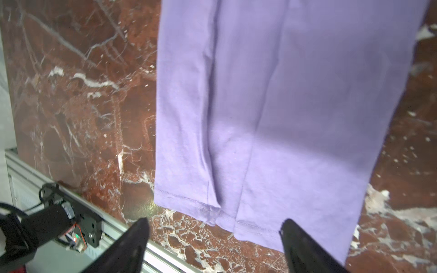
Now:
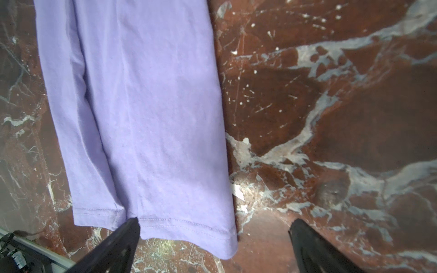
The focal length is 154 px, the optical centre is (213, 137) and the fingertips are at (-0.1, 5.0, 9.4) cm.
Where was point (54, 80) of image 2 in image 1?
[168, 63]
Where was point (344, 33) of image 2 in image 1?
out of view
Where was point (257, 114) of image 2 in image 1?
[411, 175]
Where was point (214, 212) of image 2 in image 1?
[329, 242]
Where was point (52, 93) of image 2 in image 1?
[163, 75]
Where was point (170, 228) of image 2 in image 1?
[268, 238]
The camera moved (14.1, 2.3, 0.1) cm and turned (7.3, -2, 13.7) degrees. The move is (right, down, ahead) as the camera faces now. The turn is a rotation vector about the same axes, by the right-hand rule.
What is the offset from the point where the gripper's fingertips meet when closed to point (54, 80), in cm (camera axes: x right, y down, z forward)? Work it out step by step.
Same point in image 1: (168, 63)
Lens distortion: small
Without the rotation = (168, 63) rotated by (-7.3, 2, -13.7) degrees = (163, 98)
Shift in x = 163 − 54 = 109 px
Pixels from centre = 163 − 213 = -50 px
Depth = (focal length × move right − pixels from centre × move ahead) / shift = (154 × 14.1 − (-50) × 0.1) / 109 = (2171.4 − (-5)) / 109 = 2176.4 / 109 = 20.0 cm
Right of the camera ≈ -20.7 cm
Down from the camera ≈ -6.9 cm
Offset = (right, down, depth) − fingertips = (-20.7, -6.9, 20.0) − (-0.1, 5.0, 9.4) = (-20.6, -11.9, 10.6) cm
If I closed now, would that point be between the fingertips? no
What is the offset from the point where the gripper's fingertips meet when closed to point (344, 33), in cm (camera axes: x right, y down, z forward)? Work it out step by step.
Same point in image 1: out of view, so can't triangulate
Estimated depth ≈ 9.6 cm
Right of the camera ≈ 8.2 cm
Down from the camera ≈ -6.1 cm
Offset = (right, down, depth) − fingertips = (8.2, -6.1, 9.6) − (-0.1, 5.0, 9.4) = (8.3, -11.1, 0.2) cm
If I closed now, would that point be between the fingertips? no
